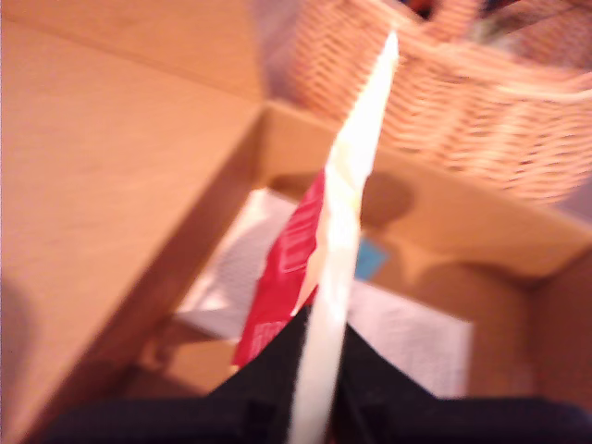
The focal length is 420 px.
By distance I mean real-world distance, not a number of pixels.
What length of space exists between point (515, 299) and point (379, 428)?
0.242m

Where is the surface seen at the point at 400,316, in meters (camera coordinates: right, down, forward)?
(0.057, 0.053, 0.246)

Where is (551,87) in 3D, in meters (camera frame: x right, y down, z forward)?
(0.115, -0.065, 0.194)

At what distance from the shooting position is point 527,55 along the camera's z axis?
1.044 ft

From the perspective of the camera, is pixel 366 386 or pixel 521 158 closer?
pixel 366 386

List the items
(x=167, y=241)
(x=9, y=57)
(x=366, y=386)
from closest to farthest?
(x=366, y=386) < (x=167, y=241) < (x=9, y=57)

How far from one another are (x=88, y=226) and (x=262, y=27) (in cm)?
29.6

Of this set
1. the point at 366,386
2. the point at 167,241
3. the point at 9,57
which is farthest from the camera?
the point at 9,57

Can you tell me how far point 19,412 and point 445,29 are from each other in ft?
0.736

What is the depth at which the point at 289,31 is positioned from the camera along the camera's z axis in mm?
402

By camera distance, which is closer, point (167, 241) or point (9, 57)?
point (167, 241)

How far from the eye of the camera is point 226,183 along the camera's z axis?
0.734 feet

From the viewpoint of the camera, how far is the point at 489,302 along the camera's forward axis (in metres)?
0.265

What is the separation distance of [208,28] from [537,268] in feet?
0.758

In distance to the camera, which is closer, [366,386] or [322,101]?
[366,386]

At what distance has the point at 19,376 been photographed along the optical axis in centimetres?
14.1

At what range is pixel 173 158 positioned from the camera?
20.4cm

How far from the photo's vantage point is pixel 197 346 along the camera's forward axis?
0.218m

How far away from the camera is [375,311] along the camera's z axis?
245 mm

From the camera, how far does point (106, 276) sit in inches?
6.54

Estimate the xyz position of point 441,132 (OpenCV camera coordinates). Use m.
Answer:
(0.074, -0.050, 0.222)

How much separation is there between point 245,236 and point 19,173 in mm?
120

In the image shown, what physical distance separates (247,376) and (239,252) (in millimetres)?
167
